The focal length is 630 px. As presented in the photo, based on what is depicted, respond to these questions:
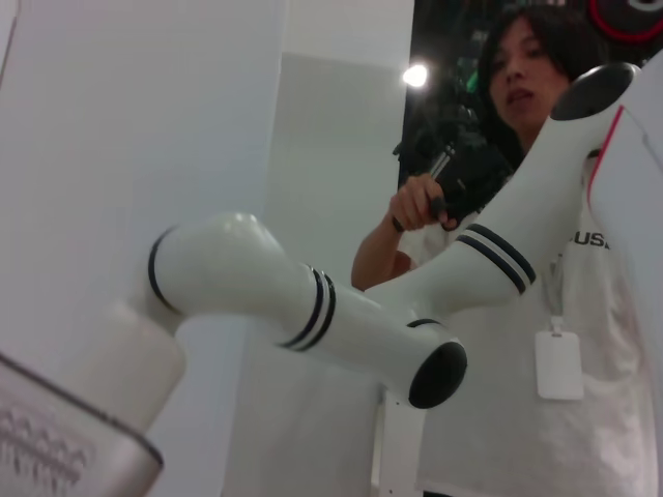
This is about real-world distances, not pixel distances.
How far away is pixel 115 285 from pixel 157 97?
11.20 inches

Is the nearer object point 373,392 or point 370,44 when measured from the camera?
point 373,392

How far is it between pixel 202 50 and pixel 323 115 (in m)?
1.162

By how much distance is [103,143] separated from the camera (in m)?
0.879

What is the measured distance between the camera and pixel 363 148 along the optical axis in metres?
2.093

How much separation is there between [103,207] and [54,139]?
11.7 cm

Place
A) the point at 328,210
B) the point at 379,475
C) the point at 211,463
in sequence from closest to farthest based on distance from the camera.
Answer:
the point at 211,463, the point at 379,475, the point at 328,210

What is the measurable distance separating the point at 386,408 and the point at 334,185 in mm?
754

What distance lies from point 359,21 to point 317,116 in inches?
16.61

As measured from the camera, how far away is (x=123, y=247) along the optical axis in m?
0.842

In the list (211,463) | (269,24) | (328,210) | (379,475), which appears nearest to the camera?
(211,463)

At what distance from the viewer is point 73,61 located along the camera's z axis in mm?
906

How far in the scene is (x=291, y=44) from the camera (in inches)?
84.89

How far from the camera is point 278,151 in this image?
2022 mm

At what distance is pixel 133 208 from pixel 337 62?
1.469m

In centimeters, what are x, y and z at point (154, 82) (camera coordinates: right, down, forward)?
(-24.7, -24.6, 92.5)

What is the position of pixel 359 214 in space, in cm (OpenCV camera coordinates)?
(11.3, -11.6, 201.5)

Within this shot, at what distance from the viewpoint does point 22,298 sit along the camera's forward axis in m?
0.800

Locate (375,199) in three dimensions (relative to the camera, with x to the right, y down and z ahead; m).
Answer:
(0.165, -0.168, 2.044)

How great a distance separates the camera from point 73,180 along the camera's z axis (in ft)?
2.803

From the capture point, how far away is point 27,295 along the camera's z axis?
0.802 meters

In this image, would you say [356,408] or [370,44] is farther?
[370,44]
